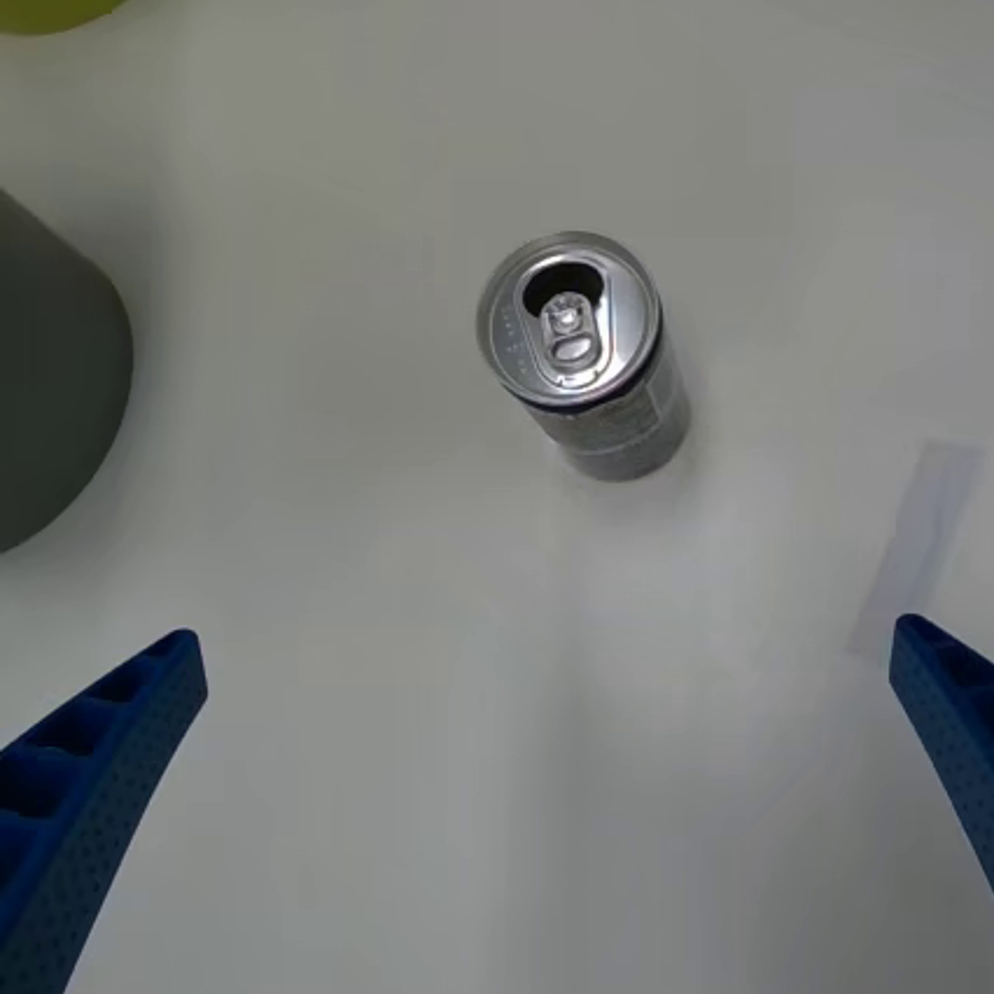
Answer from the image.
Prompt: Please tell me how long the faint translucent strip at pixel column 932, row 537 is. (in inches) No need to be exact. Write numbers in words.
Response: three inches

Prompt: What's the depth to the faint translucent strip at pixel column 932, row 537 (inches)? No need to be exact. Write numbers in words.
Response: twelve inches

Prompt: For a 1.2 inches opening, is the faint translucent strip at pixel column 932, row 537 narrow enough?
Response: yes

